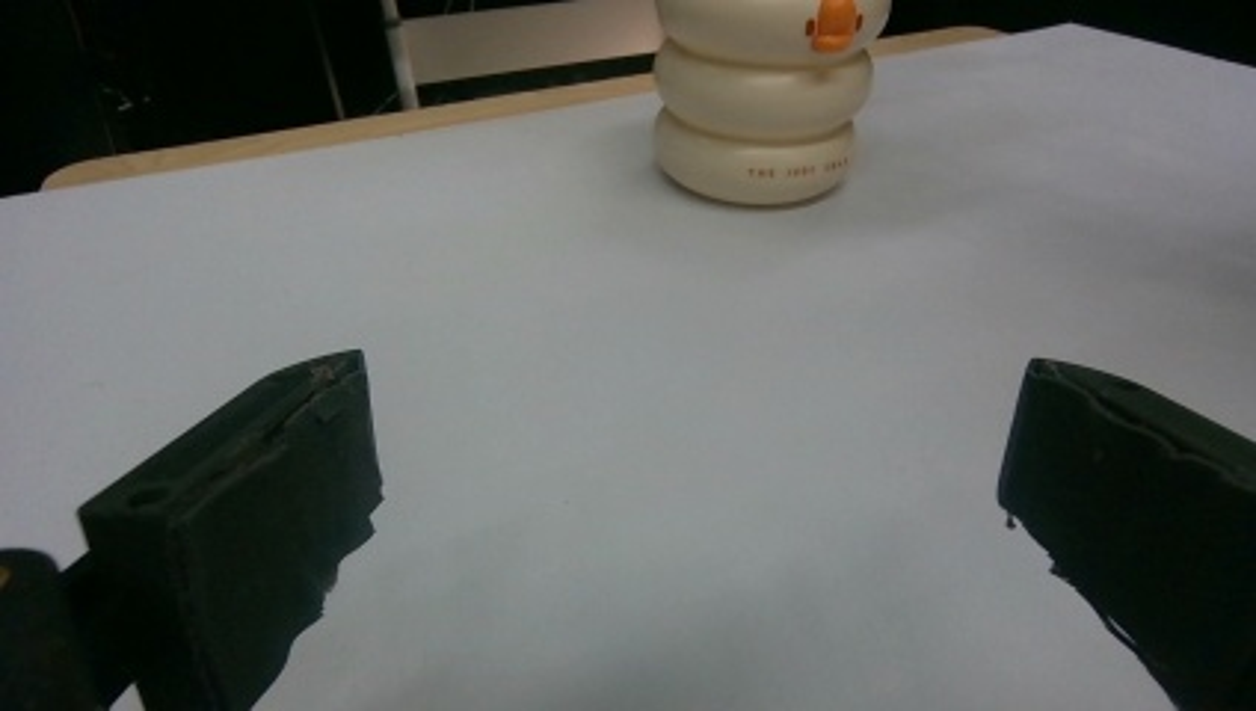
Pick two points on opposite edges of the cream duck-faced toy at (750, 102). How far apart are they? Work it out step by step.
Real size ~ 8.8 cm
Edges: (665, 102), (863, 102)
Size in pixels = 863 - 665 = 198 px
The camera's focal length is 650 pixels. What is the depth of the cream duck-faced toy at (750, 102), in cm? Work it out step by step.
Depth = focal length * real size / size in pixels = 650 * 8.8 / 198 = 28.9 cm
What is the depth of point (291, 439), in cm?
6.9
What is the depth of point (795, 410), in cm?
20.9
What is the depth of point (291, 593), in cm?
7.0
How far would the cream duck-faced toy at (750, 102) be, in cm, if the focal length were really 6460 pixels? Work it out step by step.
Depth = focal length * real size / size in pixels = 6460 * 8.8 / 198 = 287.1 cm
